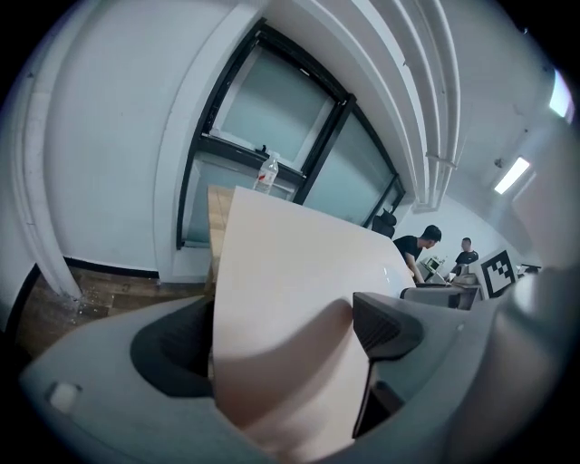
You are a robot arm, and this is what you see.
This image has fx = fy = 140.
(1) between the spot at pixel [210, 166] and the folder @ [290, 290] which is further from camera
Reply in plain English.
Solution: Seen from the camera, of the spot at pixel [210, 166] and the folder @ [290, 290] the further one is the spot at pixel [210, 166].
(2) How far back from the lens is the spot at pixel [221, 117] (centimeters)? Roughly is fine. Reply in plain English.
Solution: The estimated depth of the spot at pixel [221, 117] from the camera is 67 cm.
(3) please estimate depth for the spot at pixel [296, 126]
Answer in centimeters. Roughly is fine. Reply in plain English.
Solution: Measured from the camera, the spot at pixel [296, 126] is 93 cm away.
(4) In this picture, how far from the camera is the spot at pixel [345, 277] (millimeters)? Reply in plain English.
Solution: The spot at pixel [345, 277] sits 103 mm from the camera.
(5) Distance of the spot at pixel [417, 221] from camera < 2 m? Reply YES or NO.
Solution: NO
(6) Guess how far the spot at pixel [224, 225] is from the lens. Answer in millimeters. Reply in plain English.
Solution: The range from the camera to the spot at pixel [224, 225] is 346 mm.
